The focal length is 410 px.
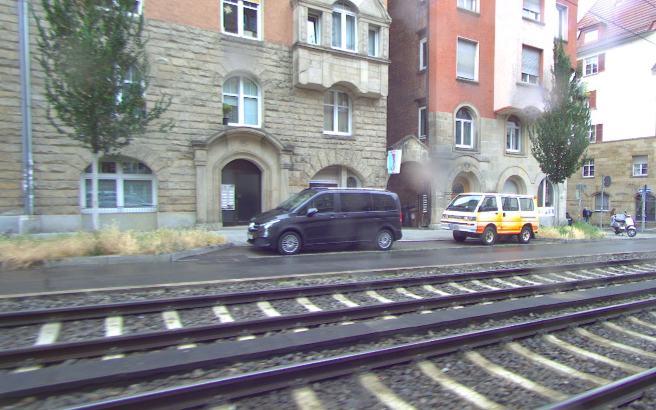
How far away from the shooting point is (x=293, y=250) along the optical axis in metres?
11.7

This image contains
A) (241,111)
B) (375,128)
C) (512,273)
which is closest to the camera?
(512,273)

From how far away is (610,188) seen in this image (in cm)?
3715

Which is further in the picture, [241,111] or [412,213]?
[412,213]

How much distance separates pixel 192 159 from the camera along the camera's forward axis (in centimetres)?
1499

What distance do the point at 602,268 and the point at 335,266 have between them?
6873mm

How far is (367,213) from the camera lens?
12770 millimetres

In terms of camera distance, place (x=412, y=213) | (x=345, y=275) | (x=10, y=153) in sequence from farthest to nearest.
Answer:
(x=412, y=213) → (x=10, y=153) → (x=345, y=275)

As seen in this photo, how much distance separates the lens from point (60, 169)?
43.5 feet

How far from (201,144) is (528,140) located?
59.9 feet

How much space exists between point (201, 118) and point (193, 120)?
0.97ft

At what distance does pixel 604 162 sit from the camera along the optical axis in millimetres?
37713

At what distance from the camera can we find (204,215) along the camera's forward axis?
15211mm

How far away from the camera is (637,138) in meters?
35.1

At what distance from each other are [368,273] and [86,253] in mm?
6281

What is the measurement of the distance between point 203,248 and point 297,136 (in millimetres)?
6876

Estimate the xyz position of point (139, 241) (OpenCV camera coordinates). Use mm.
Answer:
(-4512, 856, 10210)

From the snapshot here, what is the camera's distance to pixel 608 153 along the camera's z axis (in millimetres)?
37382

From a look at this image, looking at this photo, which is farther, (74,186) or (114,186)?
(114,186)

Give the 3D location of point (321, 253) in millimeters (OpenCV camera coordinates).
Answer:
(-159, 1289, 11435)

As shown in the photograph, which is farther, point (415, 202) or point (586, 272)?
point (415, 202)

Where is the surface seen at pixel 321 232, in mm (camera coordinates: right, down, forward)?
(-164, 788, 12142)

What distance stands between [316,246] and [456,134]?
552 inches
